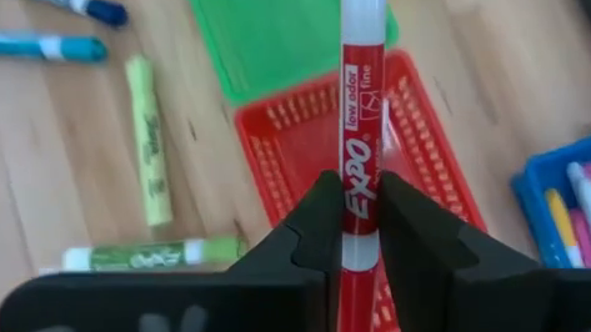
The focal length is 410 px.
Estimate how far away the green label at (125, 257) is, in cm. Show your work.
Real span ~ 6.2 cm
Edges: (91, 259), (182, 255)
Span in pixels = sqrt((182 - 91)**2 + (259 - 255)**2) = 91 px
Depth = focal length * real span / span in pixels = 410 * 6.2 / 91 = 27.9 cm
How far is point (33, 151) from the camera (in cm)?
29.6
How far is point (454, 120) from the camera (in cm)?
29.8
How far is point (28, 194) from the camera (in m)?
0.29
